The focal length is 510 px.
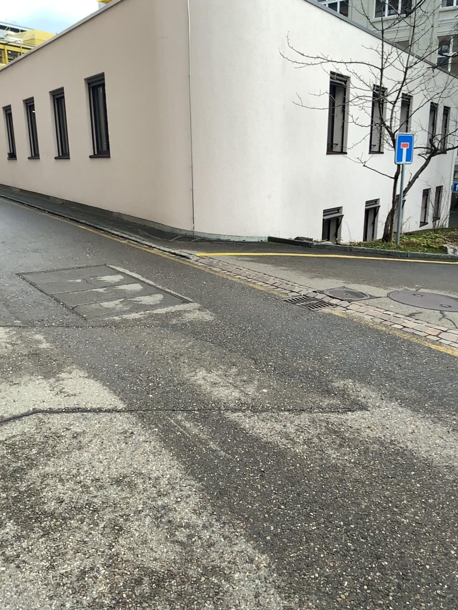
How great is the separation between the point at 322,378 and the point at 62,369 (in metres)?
1.87

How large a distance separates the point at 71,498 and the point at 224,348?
2052 millimetres

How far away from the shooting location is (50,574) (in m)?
1.90

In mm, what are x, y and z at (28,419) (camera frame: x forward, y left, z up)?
(2975, 1168, -710)

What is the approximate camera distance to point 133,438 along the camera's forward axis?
9.22 ft

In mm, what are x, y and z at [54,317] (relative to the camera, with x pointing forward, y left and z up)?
(4797, 1635, -176)

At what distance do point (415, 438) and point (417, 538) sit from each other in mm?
837

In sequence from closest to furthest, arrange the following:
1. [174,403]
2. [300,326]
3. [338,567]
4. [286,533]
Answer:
[338,567] → [286,533] → [174,403] → [300,326]

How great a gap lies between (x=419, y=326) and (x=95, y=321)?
10.2ft

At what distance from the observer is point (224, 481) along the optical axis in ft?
8.11

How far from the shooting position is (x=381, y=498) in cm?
239

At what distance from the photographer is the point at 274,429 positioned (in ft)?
9.74

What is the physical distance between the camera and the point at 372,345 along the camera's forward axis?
4.39m

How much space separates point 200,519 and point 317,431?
101 centimetres

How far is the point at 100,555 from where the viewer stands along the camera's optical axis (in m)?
1.99

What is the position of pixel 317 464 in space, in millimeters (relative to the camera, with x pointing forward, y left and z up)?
(2631, -462, -863)

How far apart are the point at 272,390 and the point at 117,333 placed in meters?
1.62

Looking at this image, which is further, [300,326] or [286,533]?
[300,326]

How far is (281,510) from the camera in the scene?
7.48 feet

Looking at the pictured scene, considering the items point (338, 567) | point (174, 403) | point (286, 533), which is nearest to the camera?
point (338, 567)

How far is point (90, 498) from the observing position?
2312 mm

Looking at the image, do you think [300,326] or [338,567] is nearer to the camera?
[338,567]
